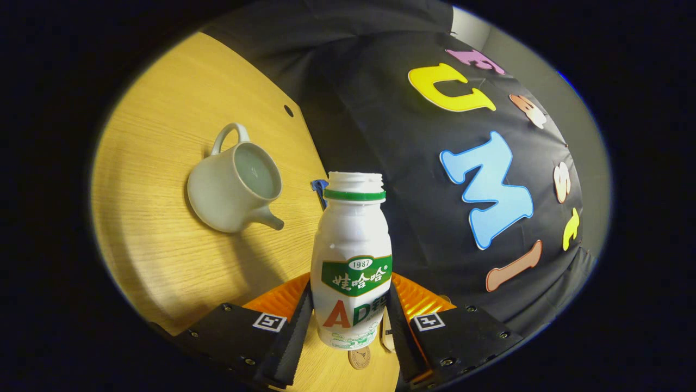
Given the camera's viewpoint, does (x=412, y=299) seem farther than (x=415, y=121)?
No

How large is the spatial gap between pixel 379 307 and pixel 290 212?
26.0cm

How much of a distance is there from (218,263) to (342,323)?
139 mm

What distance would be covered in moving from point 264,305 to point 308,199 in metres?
0.342

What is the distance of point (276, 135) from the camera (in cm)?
39.1

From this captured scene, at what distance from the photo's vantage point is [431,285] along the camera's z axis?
45.8 cm

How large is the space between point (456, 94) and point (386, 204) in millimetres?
539

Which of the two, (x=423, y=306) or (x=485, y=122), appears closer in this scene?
(x=423, y=306)

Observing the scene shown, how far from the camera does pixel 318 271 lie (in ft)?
0.318

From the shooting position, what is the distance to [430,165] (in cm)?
46.1

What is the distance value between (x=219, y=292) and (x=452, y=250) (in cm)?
55.9

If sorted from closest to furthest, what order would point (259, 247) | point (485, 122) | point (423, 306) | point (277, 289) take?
point (423, 306), point (277, 289), point (259, 247), point (485, 122)

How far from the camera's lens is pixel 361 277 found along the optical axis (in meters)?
0.089

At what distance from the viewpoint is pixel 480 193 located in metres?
0.418

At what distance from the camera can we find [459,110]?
0.426 metres

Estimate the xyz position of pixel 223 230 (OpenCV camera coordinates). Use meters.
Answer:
(-0.123, 0.033, 0.135)

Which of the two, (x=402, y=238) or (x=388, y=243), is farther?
(x=402, y=238)

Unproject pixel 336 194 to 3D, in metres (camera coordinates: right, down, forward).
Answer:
(-0.007, -0.003, 0.095)

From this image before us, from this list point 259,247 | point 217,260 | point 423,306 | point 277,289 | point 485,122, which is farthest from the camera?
point 485,122

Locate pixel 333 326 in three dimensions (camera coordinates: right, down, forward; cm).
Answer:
(-1.2, 10.9, 9.9)

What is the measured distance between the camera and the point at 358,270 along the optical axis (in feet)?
0.290

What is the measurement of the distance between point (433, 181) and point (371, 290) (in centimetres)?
45.1

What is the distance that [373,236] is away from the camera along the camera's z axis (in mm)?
95
